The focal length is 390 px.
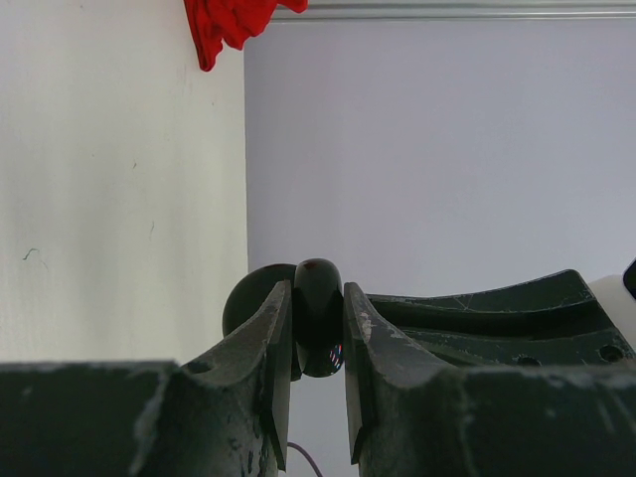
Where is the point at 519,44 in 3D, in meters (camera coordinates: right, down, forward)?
(0.355, -0.351, 0.697)

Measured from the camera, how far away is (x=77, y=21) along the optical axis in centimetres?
23.2

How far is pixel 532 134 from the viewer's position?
715 millimetres

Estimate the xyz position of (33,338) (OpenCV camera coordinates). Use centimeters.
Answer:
(-15.0, 5.2, 19.8)

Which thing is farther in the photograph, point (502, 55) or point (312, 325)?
point (502, 55)

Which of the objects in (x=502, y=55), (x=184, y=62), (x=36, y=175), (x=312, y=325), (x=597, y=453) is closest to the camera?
(x=597, y=453)

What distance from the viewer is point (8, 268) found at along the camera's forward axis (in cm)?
18.3

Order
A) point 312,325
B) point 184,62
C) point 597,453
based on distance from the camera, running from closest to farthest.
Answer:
point 597,453
point 312,325
point 184,62

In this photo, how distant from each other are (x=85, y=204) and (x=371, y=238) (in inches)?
22.26

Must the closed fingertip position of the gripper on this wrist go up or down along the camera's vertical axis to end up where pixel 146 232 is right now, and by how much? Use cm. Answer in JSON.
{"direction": "up", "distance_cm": 2.4}

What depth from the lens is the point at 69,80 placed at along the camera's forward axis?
22.5cm

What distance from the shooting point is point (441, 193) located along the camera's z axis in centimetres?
73.6

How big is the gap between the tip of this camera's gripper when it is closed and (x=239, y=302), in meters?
0.035

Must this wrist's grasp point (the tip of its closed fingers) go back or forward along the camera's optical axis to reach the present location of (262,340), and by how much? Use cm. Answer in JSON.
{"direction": "back", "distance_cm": 5.9}

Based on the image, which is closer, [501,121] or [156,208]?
[156,208]

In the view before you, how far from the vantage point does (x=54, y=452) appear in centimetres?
3.0

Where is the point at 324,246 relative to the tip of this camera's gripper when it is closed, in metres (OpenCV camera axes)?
(0.003, -0.001, 0.609)

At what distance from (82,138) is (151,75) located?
11.9 cm

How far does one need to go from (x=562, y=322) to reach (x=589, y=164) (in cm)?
68.5

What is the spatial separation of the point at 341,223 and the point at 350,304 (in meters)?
0.637

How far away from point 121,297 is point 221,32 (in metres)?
0.337

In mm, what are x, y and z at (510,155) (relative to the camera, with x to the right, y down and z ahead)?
(349, -154, 721)

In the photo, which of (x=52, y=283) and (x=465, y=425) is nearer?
(x=465, y=425)

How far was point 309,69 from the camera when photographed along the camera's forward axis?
717 mm

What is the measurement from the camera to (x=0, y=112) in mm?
179

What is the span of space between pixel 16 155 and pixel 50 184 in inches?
1.00

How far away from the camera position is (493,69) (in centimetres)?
70.4
